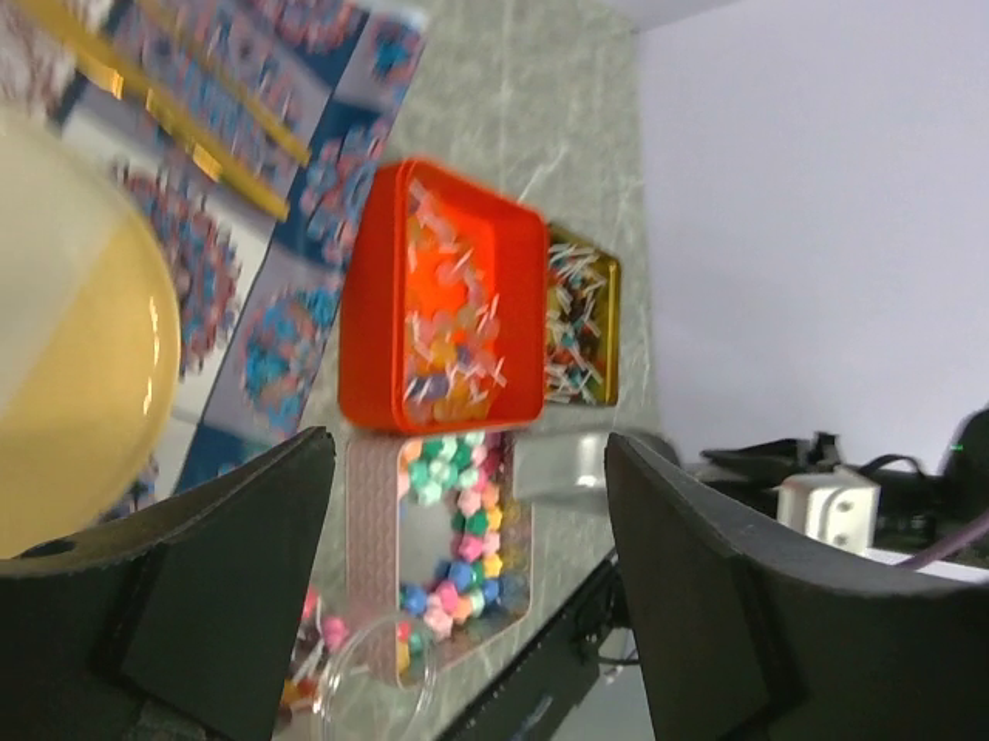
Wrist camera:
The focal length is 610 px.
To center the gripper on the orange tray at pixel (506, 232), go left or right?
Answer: right
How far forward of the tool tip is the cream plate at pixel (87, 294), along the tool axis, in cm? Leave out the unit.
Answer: 12.2
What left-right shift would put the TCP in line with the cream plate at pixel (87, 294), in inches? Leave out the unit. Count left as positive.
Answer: +7.2
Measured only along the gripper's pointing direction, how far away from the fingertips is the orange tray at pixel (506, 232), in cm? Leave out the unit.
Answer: 36.8
